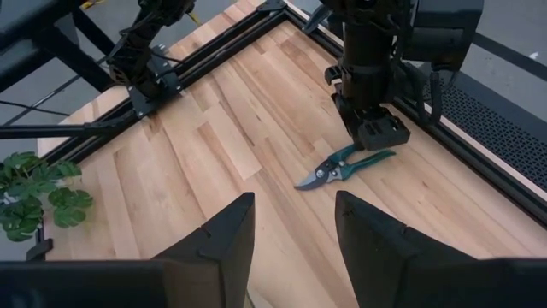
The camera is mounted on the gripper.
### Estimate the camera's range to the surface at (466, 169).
404 millimeters

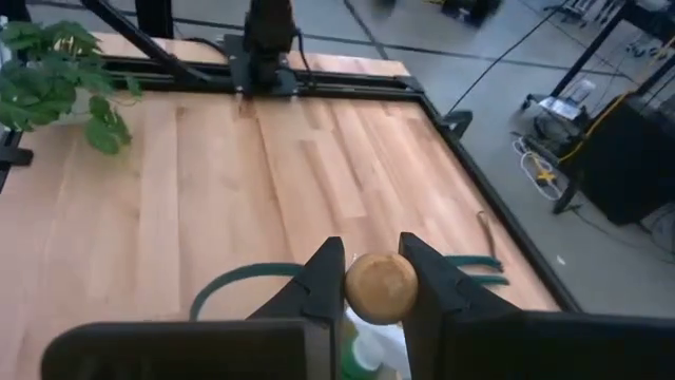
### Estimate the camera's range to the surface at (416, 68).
2850 millimeters

